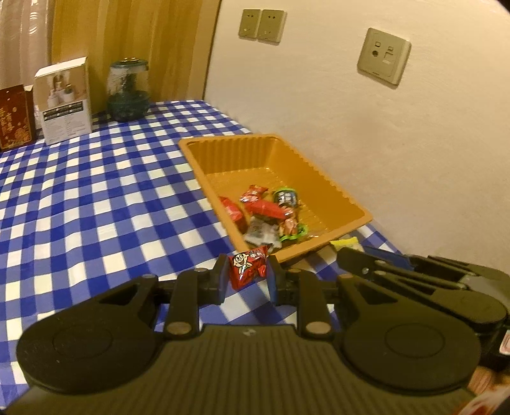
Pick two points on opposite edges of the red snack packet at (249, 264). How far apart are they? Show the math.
Real span ≈ 1.9 cm
Edge pixels: (245, 251), (253, 278)
Span in the image = sqrt((253 - 245)^2 + (278 - 251)^2) = 28 px
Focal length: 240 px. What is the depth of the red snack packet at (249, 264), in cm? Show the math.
Distance from the camera = focal length * real span / span in the image = 240 * 1.9 / 28 = 16.3 cm
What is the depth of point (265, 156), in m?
0.486
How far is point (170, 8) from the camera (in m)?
0.500
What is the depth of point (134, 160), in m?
0.435
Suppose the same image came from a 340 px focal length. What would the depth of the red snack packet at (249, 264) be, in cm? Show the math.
Distance from the camera = focal length * real span / span in the image = 340 * 1.9 / 28 = 23.1 cm
